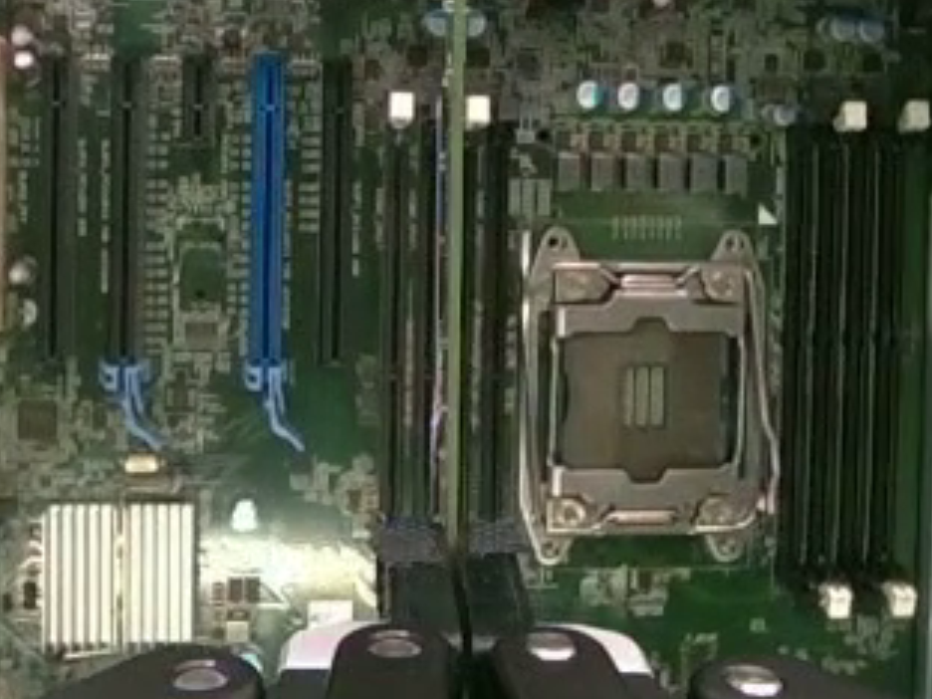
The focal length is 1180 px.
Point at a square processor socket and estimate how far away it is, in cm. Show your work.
Location: (649, 398)
Edges: (648, 261), (648, 533)
Apparent size = 533 - 261 = 272 px
True size ≈ 8.4 cm
Distance = focal length · true size / apparent size = 1180 · 8.4 / 272 = 36.4 cm
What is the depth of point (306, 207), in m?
0.353
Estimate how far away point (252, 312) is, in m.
0.345
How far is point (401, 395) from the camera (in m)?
0.355
